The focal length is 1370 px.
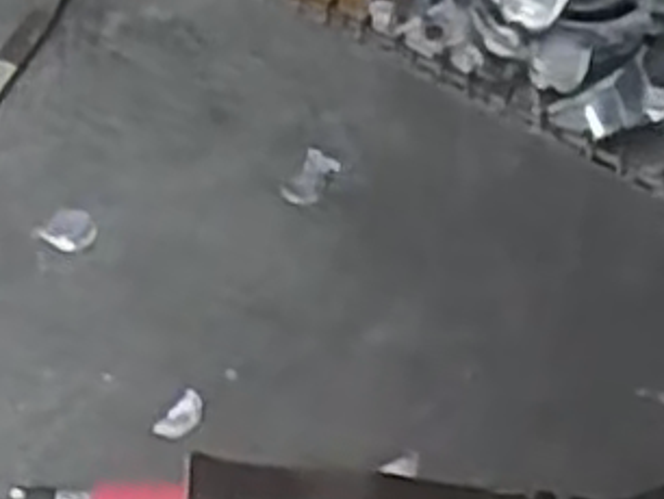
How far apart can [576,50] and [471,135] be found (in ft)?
1.922

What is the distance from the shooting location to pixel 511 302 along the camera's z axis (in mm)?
396

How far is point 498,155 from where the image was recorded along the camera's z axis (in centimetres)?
42.7

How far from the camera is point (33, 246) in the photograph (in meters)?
0.404

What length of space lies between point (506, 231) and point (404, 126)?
49 mm

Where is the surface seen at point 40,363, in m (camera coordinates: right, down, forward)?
(-0.081, 0.032, 0.380)

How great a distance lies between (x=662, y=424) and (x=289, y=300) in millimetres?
110

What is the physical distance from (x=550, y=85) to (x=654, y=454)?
65.8cm

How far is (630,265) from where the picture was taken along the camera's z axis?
1.329 feet

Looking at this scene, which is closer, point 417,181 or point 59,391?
point 59,391

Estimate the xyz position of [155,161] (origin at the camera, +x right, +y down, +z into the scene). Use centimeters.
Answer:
(-5.4, -2.7, 42.2)

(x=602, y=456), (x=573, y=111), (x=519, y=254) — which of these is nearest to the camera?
(x=602, y=456)

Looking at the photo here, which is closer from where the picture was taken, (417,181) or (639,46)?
(417,181)

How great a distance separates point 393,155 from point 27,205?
4.44 inches

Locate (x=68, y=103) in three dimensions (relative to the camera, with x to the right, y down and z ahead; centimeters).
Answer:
(-8.3, -4.6, 43.6)

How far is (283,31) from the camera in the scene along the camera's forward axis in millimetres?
452

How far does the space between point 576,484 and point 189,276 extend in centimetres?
12.5

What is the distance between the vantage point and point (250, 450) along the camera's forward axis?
0.369 metres

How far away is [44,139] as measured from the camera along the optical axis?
0.426m

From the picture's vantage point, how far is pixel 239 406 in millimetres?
376

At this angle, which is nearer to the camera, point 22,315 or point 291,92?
point 22,315

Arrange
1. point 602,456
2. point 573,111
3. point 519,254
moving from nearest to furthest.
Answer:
1. point 602,456
2. point 519,254
3. point 573,111

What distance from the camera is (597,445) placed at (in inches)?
14.60
